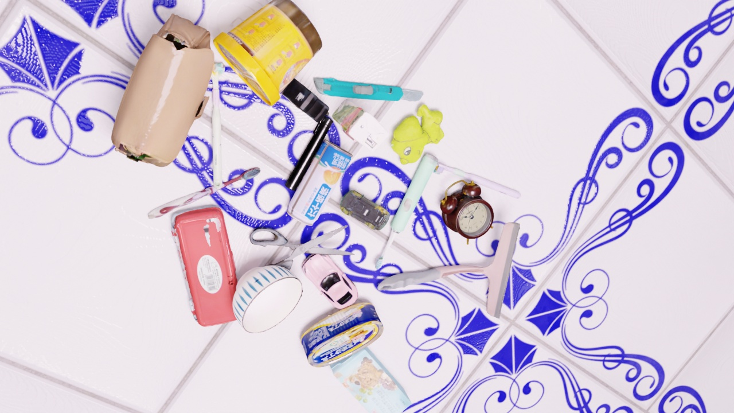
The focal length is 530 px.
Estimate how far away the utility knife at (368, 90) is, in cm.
85.2
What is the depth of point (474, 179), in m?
0.944
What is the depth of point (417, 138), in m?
0.872
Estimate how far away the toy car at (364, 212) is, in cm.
89.9
